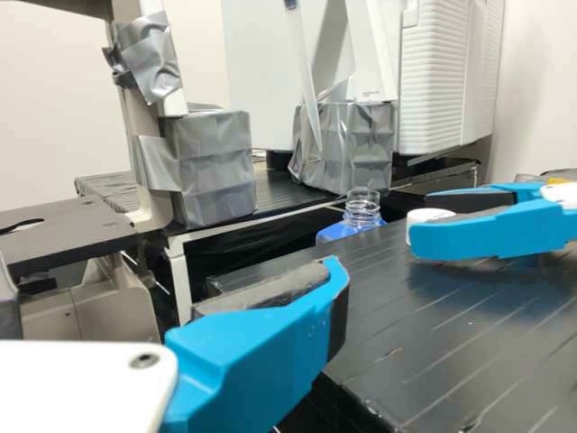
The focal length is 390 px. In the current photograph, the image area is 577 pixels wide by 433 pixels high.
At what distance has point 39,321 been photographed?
32.4cm

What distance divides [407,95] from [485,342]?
1.331 feet

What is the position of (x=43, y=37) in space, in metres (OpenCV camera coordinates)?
(-0.550, -0.404, 0.894)

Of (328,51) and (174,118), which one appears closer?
(174,118)

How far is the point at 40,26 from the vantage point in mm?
887

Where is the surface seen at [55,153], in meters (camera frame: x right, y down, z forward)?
(-0.554, -0.150, 0.947)

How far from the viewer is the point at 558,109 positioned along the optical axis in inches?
26.96

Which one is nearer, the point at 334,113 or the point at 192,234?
the point at 192,234

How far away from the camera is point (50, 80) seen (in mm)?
915

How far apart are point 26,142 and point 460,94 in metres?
0.915

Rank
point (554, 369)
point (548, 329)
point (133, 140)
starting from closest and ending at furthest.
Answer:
point (554, 369) → point (548, 329) → point (133, 140)

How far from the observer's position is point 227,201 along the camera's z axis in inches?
16.11

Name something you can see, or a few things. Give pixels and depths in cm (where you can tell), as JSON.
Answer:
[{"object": "cap", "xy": [429, 217]}, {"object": "bottle", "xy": [363, 209], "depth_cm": 40.4}]

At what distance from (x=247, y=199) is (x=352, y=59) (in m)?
0.272

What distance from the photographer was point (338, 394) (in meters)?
0.175

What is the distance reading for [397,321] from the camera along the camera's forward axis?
0.221m

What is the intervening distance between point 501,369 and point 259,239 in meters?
0.576

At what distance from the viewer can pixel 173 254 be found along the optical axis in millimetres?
393
